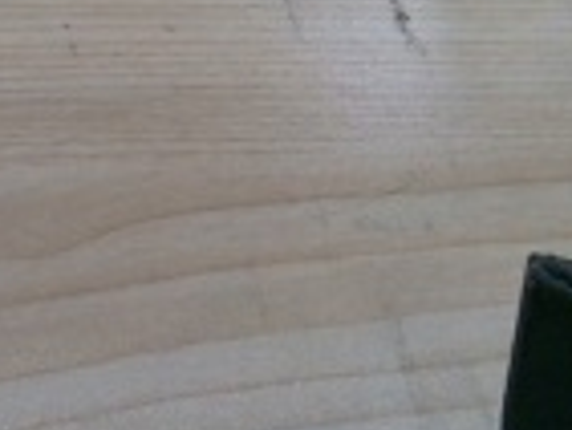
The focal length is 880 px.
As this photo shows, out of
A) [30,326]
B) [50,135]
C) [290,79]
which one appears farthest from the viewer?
[290,79]

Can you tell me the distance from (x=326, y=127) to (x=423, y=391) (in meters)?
0.050

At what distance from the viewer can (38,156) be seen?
0.142 meters

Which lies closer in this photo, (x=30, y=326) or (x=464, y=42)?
(x=30, y=326)

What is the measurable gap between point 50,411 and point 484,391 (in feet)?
0.202

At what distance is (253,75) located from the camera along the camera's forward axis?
0.164m

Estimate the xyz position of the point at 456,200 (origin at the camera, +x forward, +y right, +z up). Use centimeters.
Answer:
(15.6, 2.6, 0.2)

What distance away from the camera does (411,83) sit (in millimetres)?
171

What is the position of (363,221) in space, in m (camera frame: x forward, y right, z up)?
(0.149, 0.011, -0.001)

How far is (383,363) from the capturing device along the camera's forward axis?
0.438 feet

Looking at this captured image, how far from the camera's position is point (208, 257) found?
0.137m

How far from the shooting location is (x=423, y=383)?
13.3 cm

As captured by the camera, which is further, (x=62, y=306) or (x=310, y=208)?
(x=310, y=208)

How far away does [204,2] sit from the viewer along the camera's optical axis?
0.569 ft

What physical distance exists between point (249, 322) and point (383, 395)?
0.021m

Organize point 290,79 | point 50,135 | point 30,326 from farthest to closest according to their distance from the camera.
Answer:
point 290,79, point 50,135, point 30,326

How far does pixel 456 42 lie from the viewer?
0.181m

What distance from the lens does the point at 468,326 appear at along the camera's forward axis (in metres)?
0.141

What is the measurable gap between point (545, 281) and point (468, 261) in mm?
52

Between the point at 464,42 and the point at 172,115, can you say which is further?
the point at 464,42

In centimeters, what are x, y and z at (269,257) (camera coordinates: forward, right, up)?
(14.0, -0.3, -0.7)

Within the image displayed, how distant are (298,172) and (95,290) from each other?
0.136 ft
